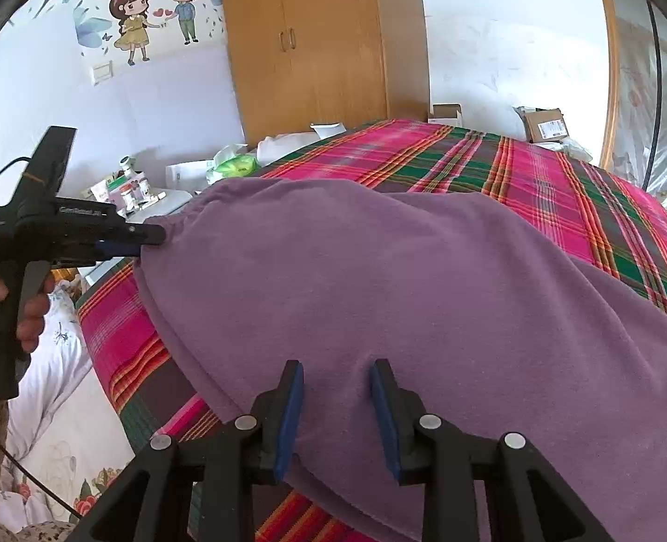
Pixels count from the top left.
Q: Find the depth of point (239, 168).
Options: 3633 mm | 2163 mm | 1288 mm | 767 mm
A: 767 mm
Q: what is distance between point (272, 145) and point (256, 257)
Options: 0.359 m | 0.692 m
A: 0.692 m
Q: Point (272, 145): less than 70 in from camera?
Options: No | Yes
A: Yes
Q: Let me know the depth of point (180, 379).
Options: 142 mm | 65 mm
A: 142 mm
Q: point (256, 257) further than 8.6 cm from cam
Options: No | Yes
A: Yes
